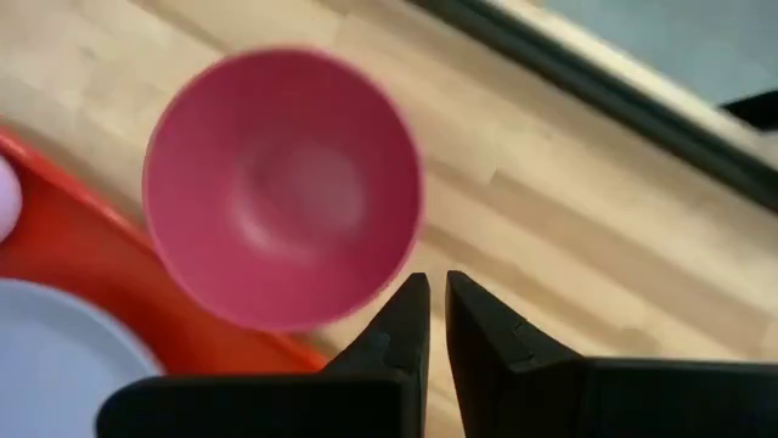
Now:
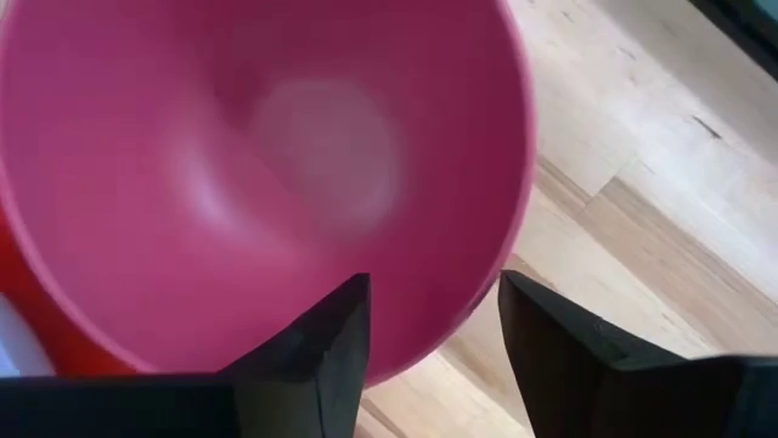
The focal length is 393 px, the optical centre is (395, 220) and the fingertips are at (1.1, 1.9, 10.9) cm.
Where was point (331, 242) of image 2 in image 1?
[333, 243]
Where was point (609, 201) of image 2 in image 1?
[498, 186]
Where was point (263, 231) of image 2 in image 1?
[295, 242]
